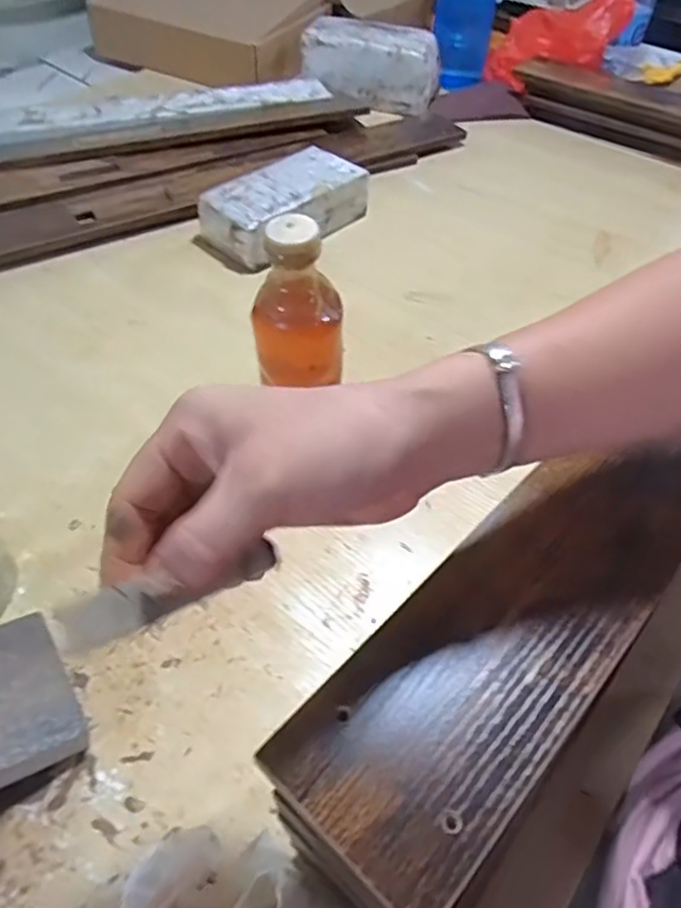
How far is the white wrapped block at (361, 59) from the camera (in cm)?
103.2
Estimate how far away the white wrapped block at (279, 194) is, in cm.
79.4
